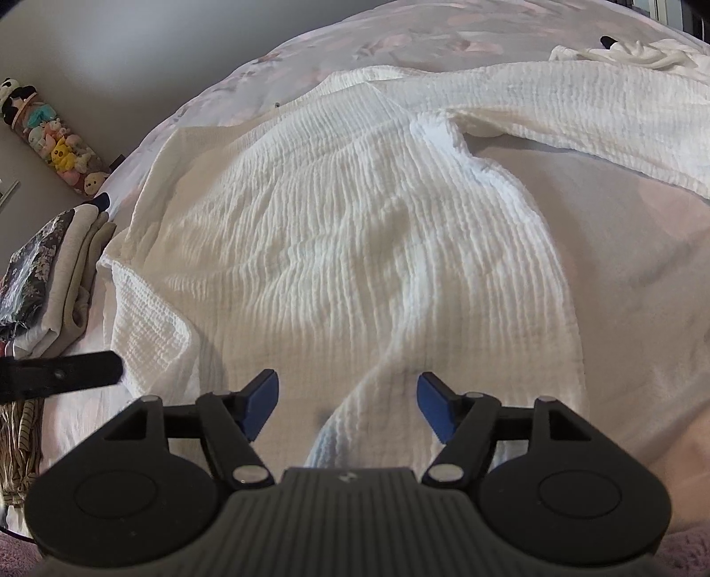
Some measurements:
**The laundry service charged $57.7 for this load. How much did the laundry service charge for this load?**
$57.7

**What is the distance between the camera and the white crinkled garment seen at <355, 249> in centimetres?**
It's 22.9 cm away.

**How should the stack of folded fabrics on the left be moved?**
Support the stack from underneath and keep it level so the folds stay neat.

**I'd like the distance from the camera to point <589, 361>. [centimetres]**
Close to 13.6 cm.

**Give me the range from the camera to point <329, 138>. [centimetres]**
Roughly 31.8 cm from the viewpoint.

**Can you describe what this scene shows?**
A crinkled, light-coloured piece of clothing is spread out on a bed with a pale patterned sheet. A stack of folded fabrics sits on the left, and a clear container of soft toys is visible behind it. The black gripper is at the bottom of the view.

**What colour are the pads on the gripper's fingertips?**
The fingertip pads are dark blue.

